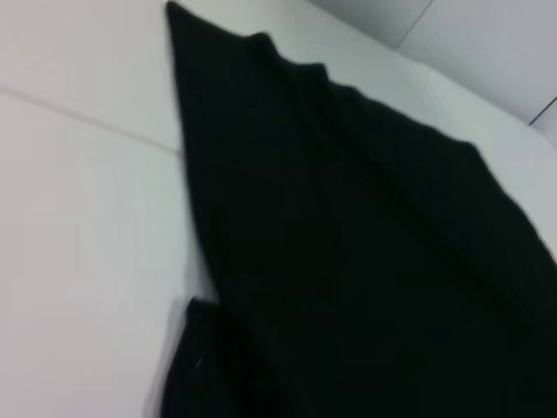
Q1. What's the depth to the surface at (189,266) in millimeters? A rough figure will do. Digits only.
A1. 319

Q2. The surface at (249,286) vs the surface at (513,381), which is nearer the lens?
A2. surface at (249,286)

Q3. Tell me how far it is between the surface at (427,188) and the surface at (189,266). Answer in millimeters. A rough figure will do. Digits only.
A3. 371

Q4. If I'm looking through this camera, how far away is the surface at (17,261) in millimeters? A rough figure will do. Digits only.
A4. 258

Q5. Which lies at the greater depth: the surface at (192,329) or the surface at (286,47)?
A5. surface at (286,47)

Q6. For this image, determine the depth of the surface at (427,188). Answer in millimeters. A rough figure will do. Digits only.
A6. 607

Q7. Kindly provide the distance between the surface at (513,381) and the surface at (17,261). Answer in millimeters. A rough figure will do. Digits only.
A7. 373

